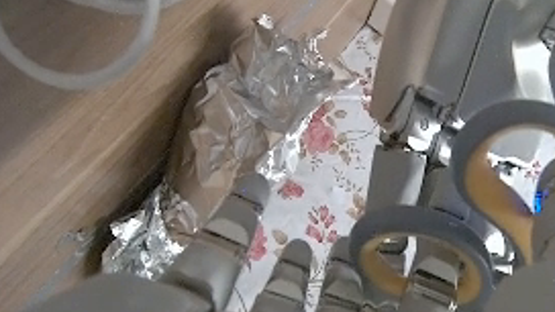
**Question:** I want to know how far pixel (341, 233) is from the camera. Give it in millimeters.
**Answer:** 714 mm.

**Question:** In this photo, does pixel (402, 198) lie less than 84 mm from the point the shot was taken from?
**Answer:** No.

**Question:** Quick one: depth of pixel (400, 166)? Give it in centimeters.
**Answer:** 18.5 cm.

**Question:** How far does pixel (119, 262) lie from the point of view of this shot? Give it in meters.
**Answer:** 0.398 m.

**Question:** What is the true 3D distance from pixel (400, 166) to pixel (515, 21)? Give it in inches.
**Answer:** 3.0 in.

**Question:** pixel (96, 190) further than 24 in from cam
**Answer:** No.

